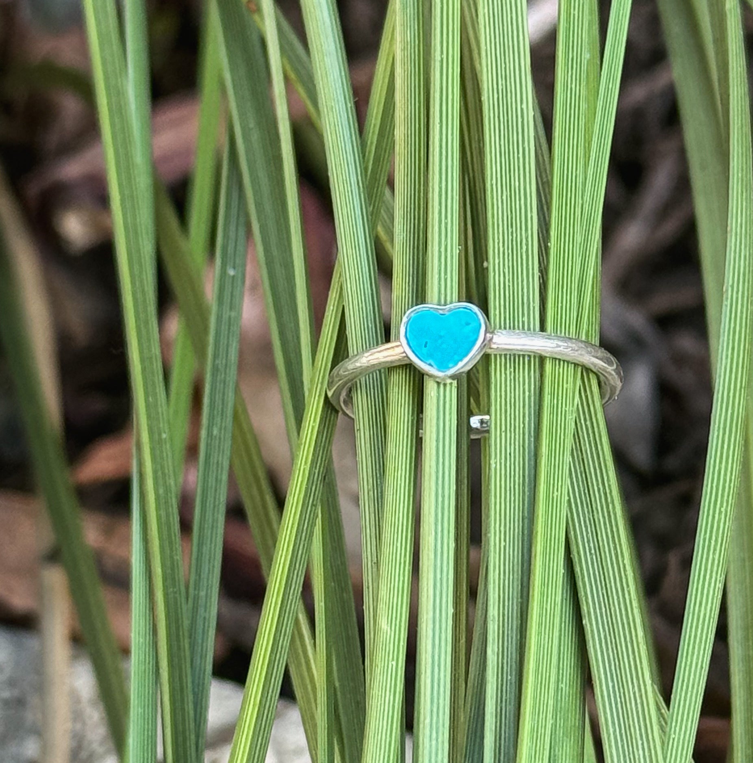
From the camera, how far is the long narrow leaf @ (216, 435)?
(A) 5.6 cm
(B) 23.3 cm
(C) 11.4 cm
(D) 2.7 cm
Answer: (C) 11.4 cm
For this image, is the ring less than 13 cm away from the camera?
(A) No
(B) Yes
Answer: (B) Yes
depth of the heart-shaped gemstone
(A) 13.1 cm
(B) 8.9 cm
(C) 6.0 cm
Answer: (B) 8.9 cm
